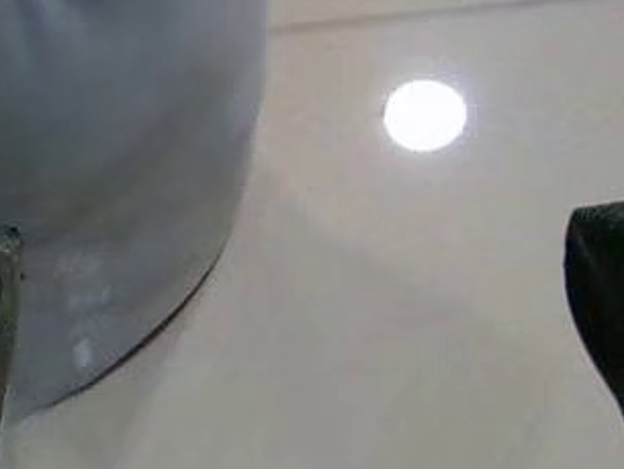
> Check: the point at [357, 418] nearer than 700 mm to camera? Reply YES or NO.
YES.
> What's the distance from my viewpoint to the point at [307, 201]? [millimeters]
583 mm.
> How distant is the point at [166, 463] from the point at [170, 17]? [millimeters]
Close to 295 mm.
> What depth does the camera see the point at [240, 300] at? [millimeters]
Close to 549 mm.
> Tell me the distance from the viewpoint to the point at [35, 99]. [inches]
The depth is 11.7 in.
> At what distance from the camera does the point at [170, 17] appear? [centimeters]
About 31.4 cm from the camera.
